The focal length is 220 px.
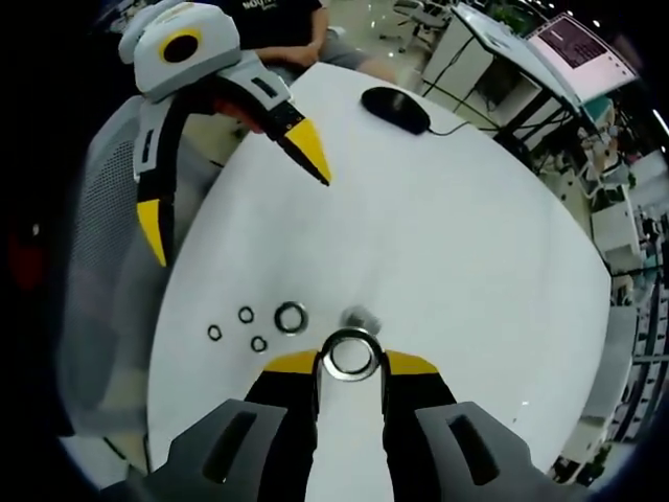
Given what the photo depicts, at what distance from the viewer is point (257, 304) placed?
0.222m

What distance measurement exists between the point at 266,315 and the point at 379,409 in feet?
0.565

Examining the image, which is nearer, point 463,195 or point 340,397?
point 340,397

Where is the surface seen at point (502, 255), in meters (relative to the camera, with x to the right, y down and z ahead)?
(0.237, -0.001, 0.266)

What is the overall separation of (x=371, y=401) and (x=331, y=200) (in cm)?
23.8

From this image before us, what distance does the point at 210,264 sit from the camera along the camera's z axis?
0.223m

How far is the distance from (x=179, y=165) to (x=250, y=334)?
21.2 centimetres

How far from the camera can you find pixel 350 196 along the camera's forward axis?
25.4cm

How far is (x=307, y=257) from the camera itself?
0.237 metres

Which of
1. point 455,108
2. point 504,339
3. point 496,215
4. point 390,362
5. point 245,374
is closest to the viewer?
point 390,362

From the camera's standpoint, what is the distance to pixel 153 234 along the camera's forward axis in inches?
4.40

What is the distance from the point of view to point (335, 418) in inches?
8.15

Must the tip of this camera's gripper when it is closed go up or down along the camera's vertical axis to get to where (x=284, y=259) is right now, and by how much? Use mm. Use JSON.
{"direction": "up", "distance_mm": 58}

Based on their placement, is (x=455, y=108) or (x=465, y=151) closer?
(x=465, y=151)

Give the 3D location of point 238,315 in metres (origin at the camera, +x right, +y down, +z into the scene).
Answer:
(-0.111, 0.064, 0.217)

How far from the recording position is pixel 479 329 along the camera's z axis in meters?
0.243

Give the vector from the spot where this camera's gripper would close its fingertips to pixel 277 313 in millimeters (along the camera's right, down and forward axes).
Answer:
(-71, -2, 96)

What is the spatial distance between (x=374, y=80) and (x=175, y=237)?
1.334 ft

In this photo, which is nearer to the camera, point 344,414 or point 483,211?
point 344,414

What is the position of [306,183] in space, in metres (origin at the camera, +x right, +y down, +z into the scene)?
(-0.041, -0.086, 0.251)

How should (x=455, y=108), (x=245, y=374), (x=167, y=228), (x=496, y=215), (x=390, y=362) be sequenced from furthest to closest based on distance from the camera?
(x=455, y=108), (x=496, y=215), (x=245, y=374), (x=167, y=228), (x=390, y=362)

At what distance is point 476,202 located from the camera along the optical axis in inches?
10.83

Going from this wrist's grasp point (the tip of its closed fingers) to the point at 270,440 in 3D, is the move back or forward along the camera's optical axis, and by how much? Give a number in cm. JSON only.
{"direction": "back", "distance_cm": 8.6}

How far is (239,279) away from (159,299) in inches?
5.16

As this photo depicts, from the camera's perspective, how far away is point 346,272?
23.8cm

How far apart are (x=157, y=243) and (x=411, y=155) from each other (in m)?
0.305

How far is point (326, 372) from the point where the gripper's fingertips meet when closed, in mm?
114
